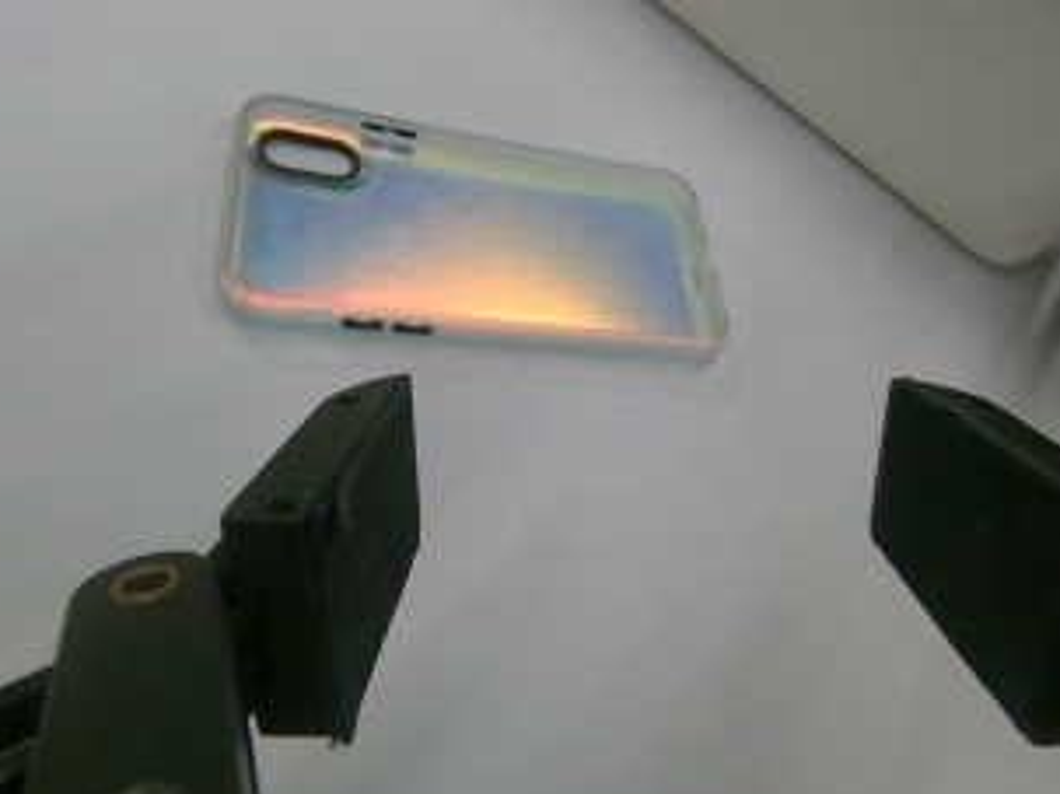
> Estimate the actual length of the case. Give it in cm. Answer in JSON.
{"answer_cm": 15.2}
